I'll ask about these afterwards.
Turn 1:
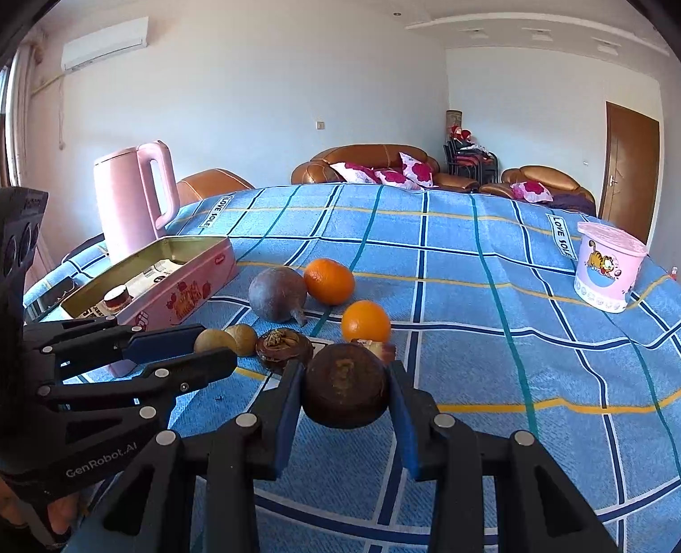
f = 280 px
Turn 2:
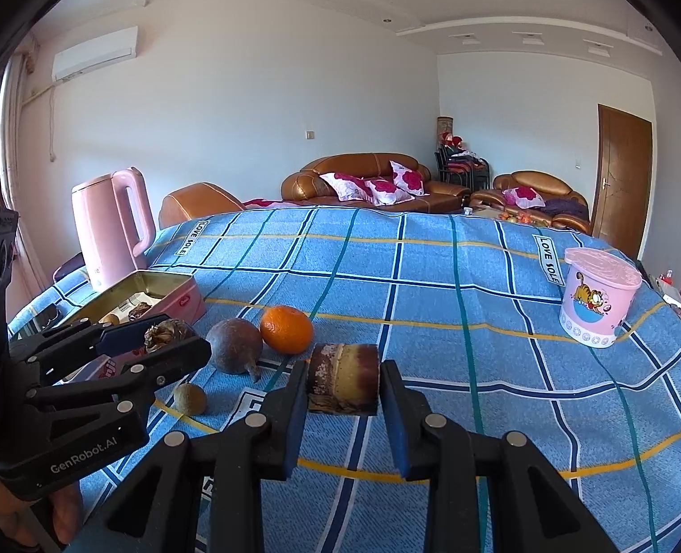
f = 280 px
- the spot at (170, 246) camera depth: 19.2 inches
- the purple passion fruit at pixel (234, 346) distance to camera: 7.5 inches
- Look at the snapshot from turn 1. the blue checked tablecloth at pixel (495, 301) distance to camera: 9.0 inches
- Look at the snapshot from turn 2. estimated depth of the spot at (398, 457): 2.7 inches
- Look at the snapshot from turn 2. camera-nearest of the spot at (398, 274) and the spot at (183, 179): The spot at (398, 274)
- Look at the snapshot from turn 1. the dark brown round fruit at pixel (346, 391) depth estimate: 3.9 inches
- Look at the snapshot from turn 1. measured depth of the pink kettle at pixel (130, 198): 14.9 inches
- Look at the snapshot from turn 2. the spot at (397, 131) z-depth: 129.6 inches
